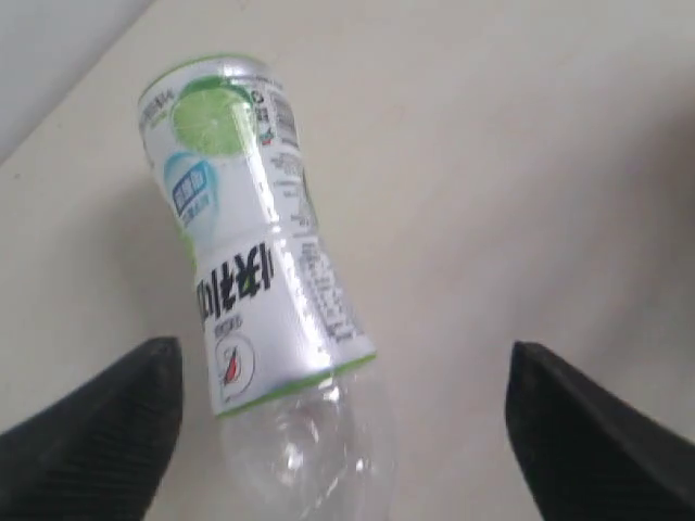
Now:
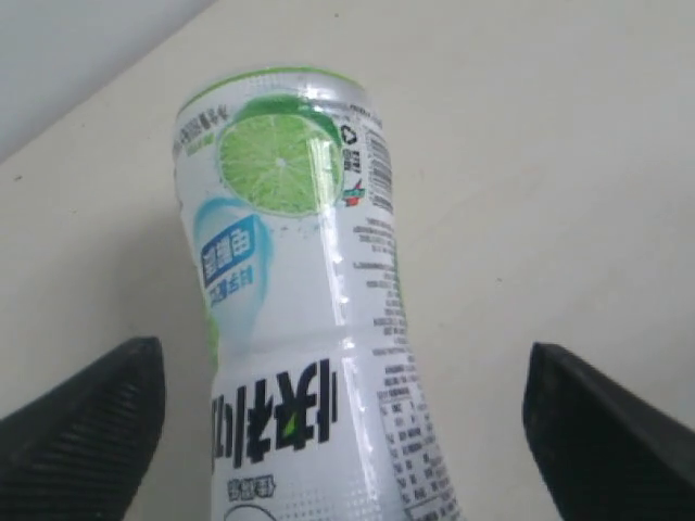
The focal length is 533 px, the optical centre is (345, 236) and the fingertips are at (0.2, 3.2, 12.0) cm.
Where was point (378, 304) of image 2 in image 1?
[293, 207]
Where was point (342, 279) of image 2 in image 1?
[267, 193]
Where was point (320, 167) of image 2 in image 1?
[241, 121]
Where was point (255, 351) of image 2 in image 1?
[218, 246]
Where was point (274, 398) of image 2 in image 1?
[233, 271]
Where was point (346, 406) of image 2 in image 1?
[278, 267]
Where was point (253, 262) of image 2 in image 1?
[207, 191]
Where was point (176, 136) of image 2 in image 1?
[140, 117]
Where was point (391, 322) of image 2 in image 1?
[304, 218]
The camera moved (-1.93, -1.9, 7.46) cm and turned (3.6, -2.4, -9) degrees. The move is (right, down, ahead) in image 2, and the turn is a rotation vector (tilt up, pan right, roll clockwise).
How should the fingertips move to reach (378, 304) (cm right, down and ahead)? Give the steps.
Match in image 1: (293, 207)
Lens distortion: small
With the camera's turn undone = (293, 207) rotated by (-3.6, 2.4, 9) degrees = (318, 234)
Parallax in y = 234 - 304 = -70 px
Pixels from centre = 234 - 236 = -2 px
Depth = (focal length · move down - pixels from centre · move ahead) / parallax = (533 · (-1.9) - (-2) · 7.46) / (-70) = (-1012.7 - (-14.92)) / (-70) = -997.78 / (-70) = 14.3 cm
Right of the camera = (x - centre x) · depth / focal length = (378 - 345) · 14.3 / 533 = 0.9 cm
Down from the camera = (y - centre y) · depth / focal length = (304 - 236) · 14.3 / 533 = 1.8 cm
From the fingertips = (right, down, depth) - fingertips = (0.9, 1.8, 14.3) - (0.2, 3.2, 12.0) = (0.7, -1.4, 2.3) cm
Would closing now pinch that exact spot? no
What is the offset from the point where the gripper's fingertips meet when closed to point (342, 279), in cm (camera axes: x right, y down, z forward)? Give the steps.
Match in image 1: (267, 193)
Lens distortion: small
With the camera's turn undone = (267, 193) rotated by (-3.6, 2.4, 9) degrees = (295, 217)
Parallax in y = 217 - 279 = -62 px
Pixels from centre = 217 - 236 = -19 px
Depth = (focal length · move down - pixels from centre · move ahead) / parallax = (533 · (-1.9) - (-19) · 7.46) / (-62) = (-1012.7 - (-141.74)) / (-62) = -870.96 / (-62) = 14.0 cm
Right of the camera = (x - centre x) · depth / focal length = (342 - 345) · 14.0 / 533 = -0.1 cm
Down from the camera = (y - centre y) · depth / focal length = (279 - 236) · 14.0 / 533 = 1.1 cm
From the fingertips = (right, down, depth) - fingertips = (-0.1, 1.1, 14.0) - (0.2, 3.2, 12.0) = (-0.3, -2.1, 2.0) cm
Would closing now pinch that exact spot? no
